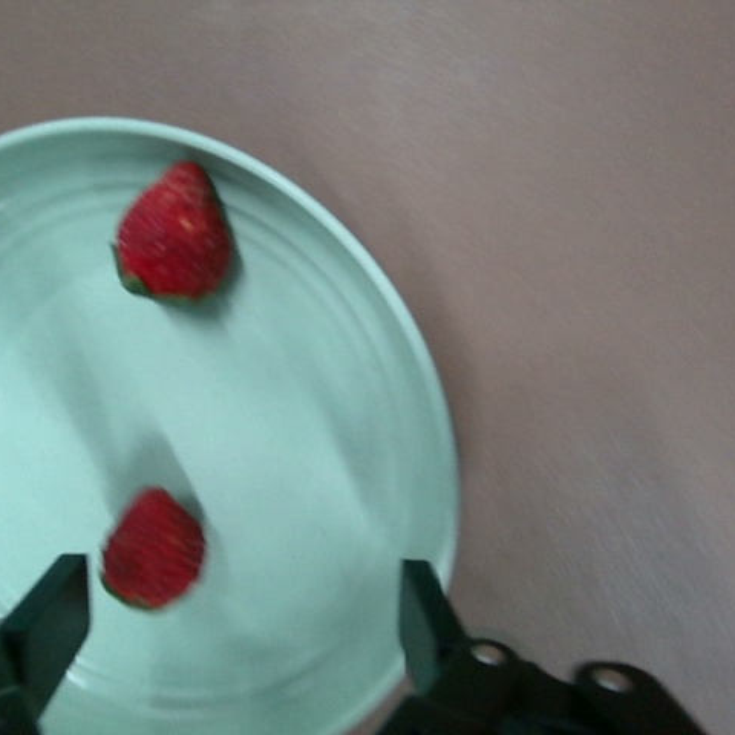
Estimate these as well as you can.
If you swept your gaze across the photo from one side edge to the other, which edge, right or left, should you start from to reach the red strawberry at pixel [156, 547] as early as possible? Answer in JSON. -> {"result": "left"}
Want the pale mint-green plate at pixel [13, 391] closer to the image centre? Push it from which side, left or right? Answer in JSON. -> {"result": "left"}
